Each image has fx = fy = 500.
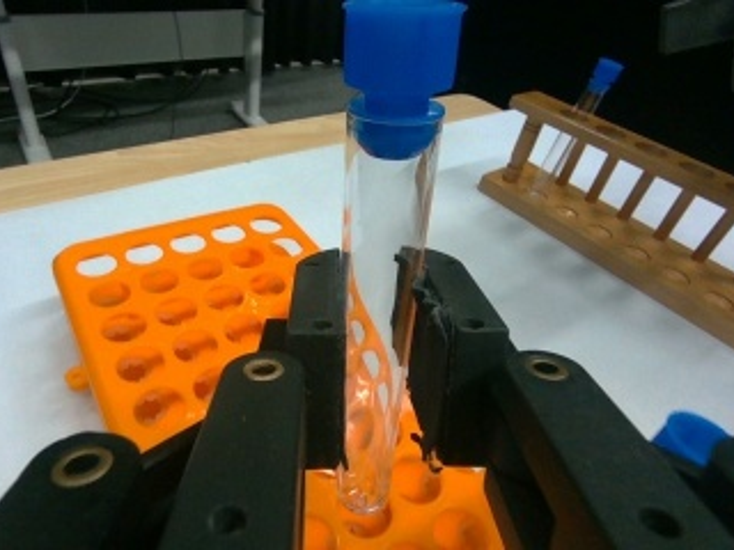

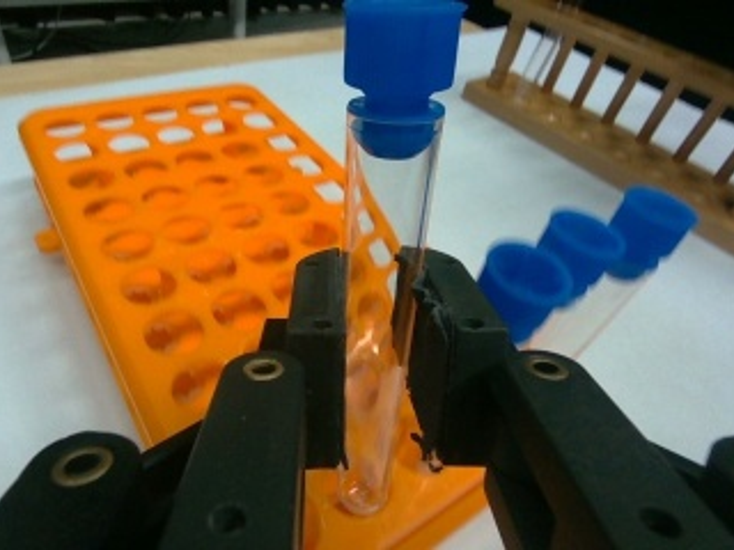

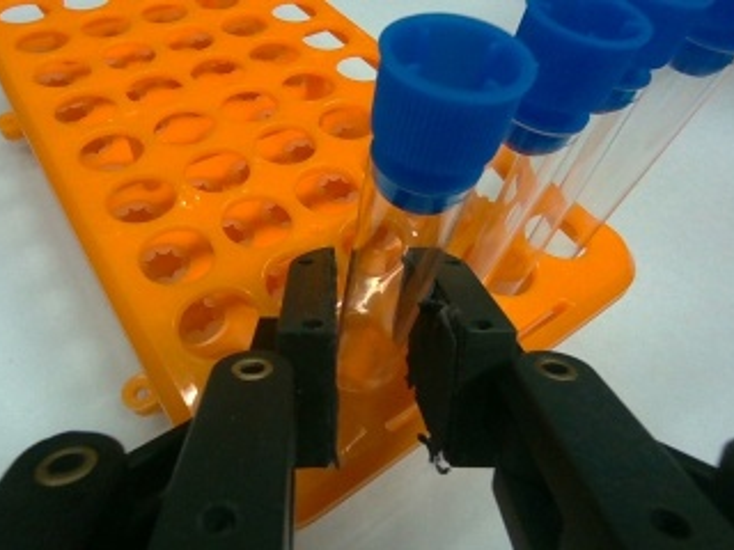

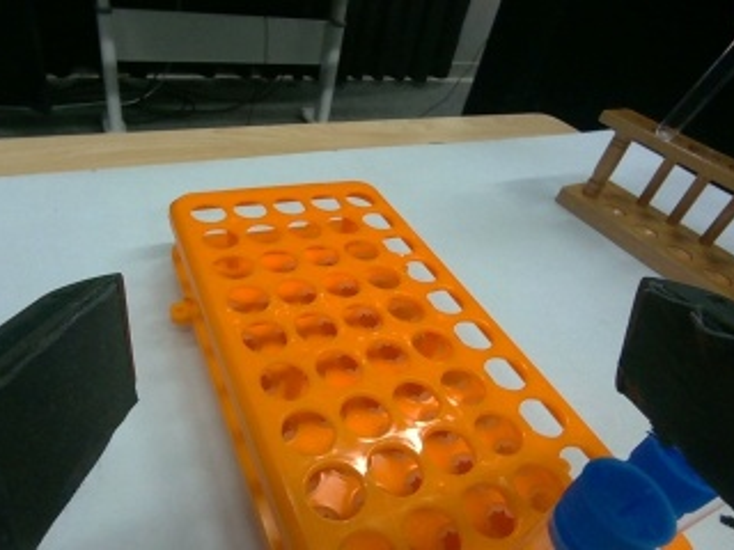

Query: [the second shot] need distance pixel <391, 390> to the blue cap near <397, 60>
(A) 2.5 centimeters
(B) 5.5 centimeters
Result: B
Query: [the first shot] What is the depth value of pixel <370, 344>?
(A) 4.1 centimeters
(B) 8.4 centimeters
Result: B
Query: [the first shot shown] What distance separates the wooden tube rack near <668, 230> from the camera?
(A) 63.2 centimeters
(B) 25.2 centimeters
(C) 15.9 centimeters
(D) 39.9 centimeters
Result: D
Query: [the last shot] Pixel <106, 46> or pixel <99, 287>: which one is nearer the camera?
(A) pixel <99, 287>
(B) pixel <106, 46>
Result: A
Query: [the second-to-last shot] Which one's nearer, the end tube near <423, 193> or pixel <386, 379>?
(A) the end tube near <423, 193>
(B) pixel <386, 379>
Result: A
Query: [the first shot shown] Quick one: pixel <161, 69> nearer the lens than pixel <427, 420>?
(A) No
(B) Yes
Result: A
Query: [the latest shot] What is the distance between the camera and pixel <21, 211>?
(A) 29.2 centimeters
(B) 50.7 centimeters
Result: A
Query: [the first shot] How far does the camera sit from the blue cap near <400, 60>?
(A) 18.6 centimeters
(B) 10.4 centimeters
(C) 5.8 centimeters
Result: C
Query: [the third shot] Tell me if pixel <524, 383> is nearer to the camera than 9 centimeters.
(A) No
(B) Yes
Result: B
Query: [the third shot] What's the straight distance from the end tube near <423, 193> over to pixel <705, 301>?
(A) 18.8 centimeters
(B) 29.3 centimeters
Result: A
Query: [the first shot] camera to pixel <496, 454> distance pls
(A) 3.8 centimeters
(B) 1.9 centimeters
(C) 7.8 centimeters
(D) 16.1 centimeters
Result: C
